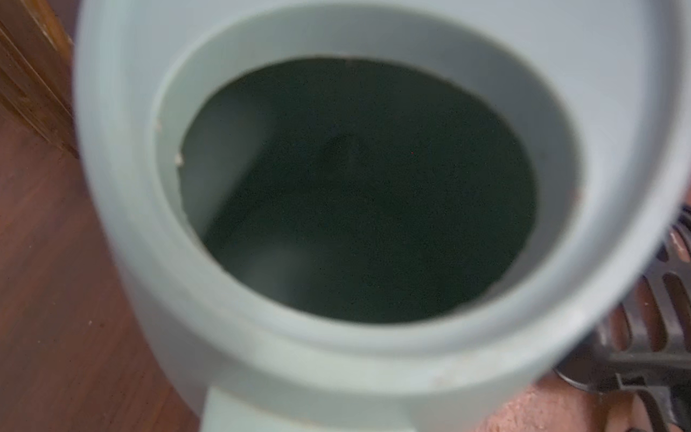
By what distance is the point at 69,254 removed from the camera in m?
0.21

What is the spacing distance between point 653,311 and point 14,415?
0.33 metres

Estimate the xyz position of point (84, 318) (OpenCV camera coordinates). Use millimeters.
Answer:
(-156, 57, 191)

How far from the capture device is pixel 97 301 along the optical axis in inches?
7.72

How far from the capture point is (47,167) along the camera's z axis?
0.23 m

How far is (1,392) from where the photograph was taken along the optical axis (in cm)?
16.7

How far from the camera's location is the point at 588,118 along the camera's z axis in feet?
0.19

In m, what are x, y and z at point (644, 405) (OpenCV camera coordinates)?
(0.138, 0.085, 0.184)

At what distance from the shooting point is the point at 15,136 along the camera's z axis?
0.787 feet

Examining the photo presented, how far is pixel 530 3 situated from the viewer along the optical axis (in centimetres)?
6.1

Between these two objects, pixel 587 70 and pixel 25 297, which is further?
pixel 25 297

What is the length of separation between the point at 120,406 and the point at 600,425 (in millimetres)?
248

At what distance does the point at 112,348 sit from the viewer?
18.5cm

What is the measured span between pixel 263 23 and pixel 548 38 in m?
0.04

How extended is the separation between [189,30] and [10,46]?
15.6 centimetres

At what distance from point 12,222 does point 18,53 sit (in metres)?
0.12

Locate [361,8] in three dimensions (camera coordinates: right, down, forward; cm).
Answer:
(0.2, -2.9, 6.1)

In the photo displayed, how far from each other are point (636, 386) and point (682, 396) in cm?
2.2

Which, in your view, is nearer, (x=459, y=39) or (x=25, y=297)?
(x=459, y=39)

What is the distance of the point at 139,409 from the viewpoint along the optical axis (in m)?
0.17
